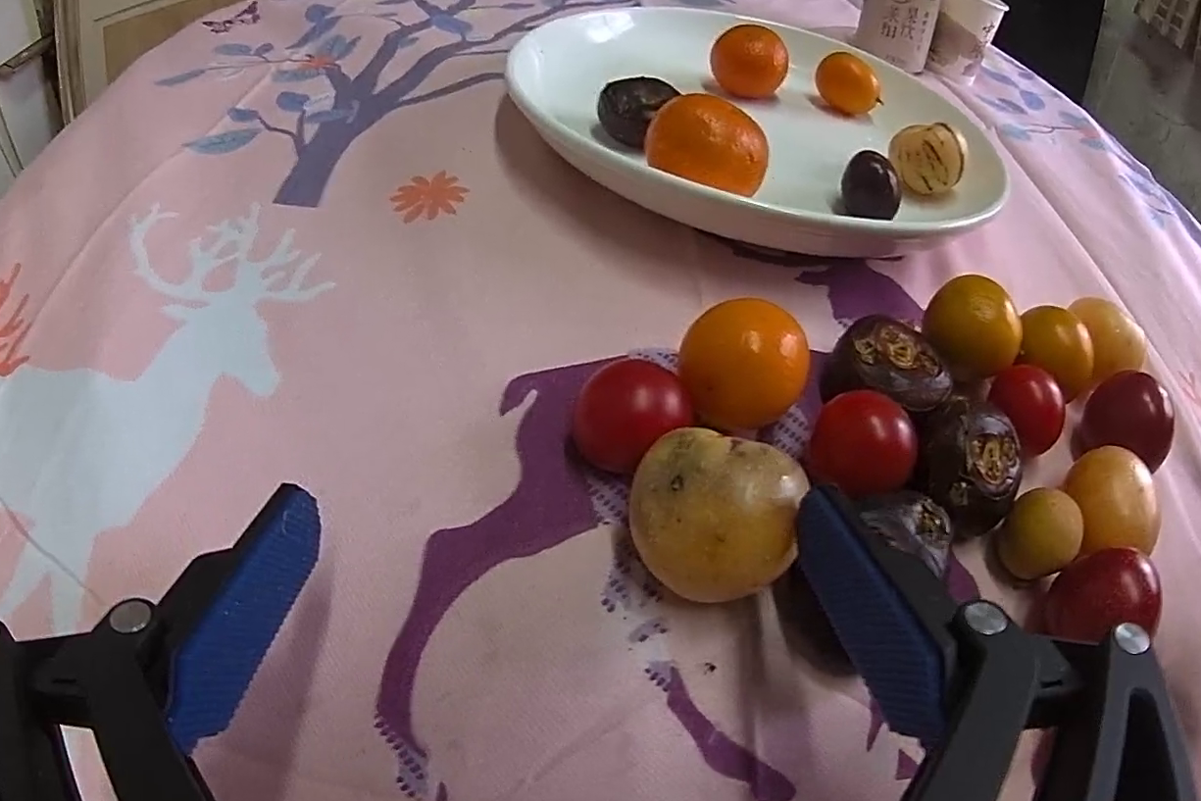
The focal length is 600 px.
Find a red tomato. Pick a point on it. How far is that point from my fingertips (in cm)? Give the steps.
Where the fingertips would meet: pixel (553, 484), depth ≈ 13.1 cm
Red tomato: pixel (631, 404), depth ≈ 14.6 cm
Forward = object depth − fingertip depth = 14.6 − 13.1 = 1.5 cm
Right of the fingertips ≈ 1.9 cm
Down from the fingertips ≈ -1.6 cm
Straight-line distance = √(forward² + right² + down²) = √(1.5² + 1.9² + (-1.6)²) = 2.9 cm
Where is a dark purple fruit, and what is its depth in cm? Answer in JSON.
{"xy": [625, 107], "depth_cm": 24.8}
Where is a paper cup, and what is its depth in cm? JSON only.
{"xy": [969, 19], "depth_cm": 36.1}
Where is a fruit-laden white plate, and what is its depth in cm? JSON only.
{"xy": [555, 72], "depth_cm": 29.1}
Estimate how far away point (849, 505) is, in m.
0.10
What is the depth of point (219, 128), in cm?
29.4
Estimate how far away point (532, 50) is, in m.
0.28
